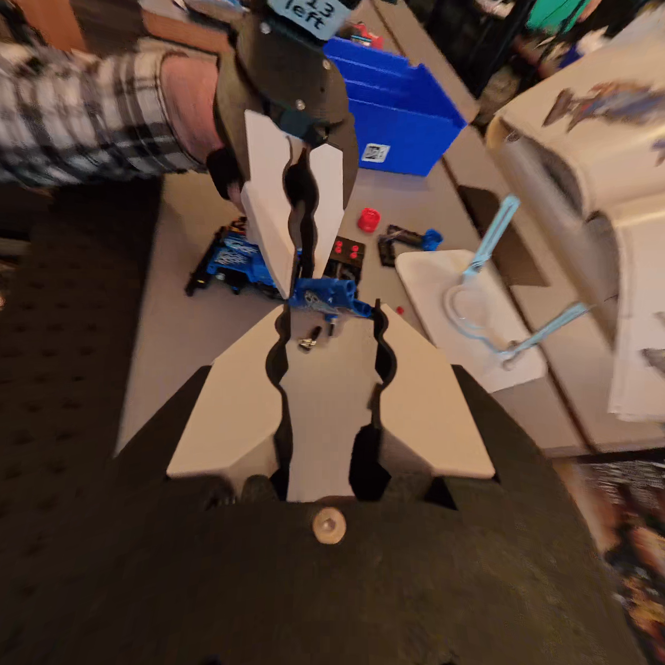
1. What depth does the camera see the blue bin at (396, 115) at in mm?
423 millimetres
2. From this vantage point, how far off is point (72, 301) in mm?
243 millimetres
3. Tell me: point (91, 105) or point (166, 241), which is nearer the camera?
point (91, 105)
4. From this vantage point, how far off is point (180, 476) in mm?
61 millimetres
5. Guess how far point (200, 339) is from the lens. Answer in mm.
280 millimetres
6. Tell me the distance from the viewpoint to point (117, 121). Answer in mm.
222 millimetres
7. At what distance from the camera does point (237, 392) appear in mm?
81 millimetres
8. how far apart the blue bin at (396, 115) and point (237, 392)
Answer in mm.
502 millimetres
